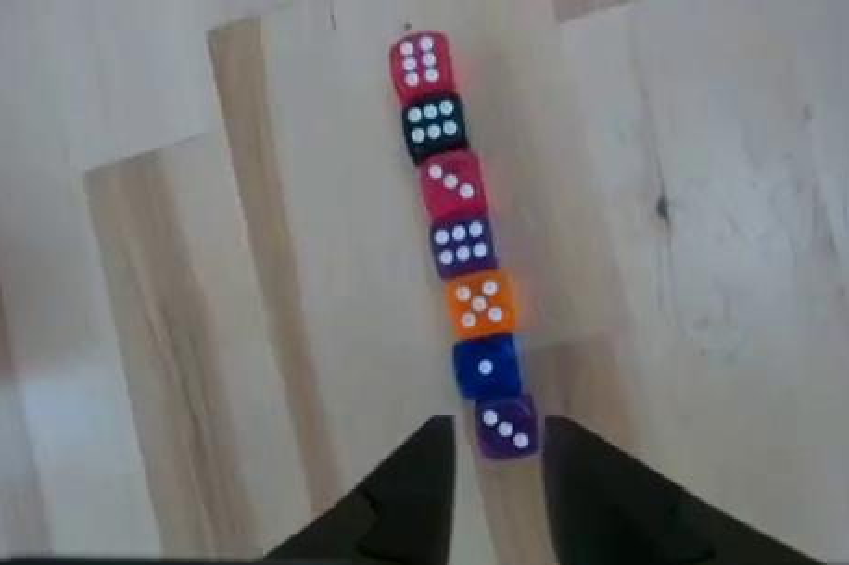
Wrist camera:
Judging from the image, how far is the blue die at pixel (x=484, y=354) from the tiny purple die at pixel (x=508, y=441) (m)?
~0.020 metres
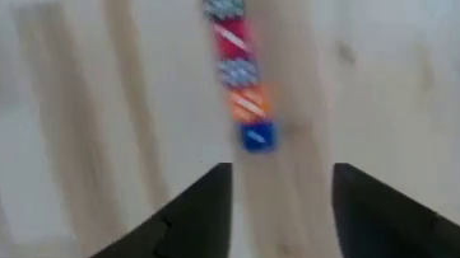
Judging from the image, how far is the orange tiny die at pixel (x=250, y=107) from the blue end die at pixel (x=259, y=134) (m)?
~0.012 metres
